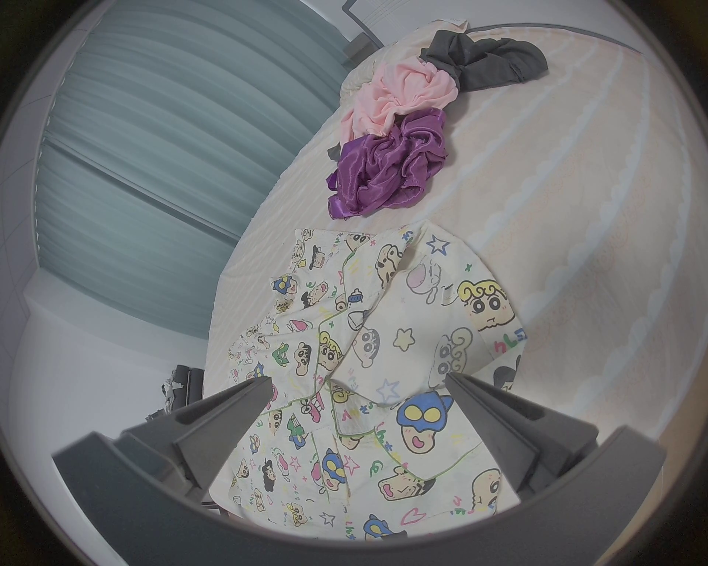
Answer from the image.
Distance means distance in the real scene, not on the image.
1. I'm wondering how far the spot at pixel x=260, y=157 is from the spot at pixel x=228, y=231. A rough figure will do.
65 centimeters
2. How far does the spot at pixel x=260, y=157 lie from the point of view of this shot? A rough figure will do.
111 centimeters
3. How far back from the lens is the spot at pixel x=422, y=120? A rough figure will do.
20 centimeters
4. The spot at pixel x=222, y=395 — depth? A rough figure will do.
6 centimeters
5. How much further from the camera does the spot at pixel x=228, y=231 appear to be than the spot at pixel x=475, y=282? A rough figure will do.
124 centimeters
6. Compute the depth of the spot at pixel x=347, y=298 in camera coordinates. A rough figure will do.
23 centimeters
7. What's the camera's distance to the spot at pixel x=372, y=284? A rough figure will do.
21 centimeters
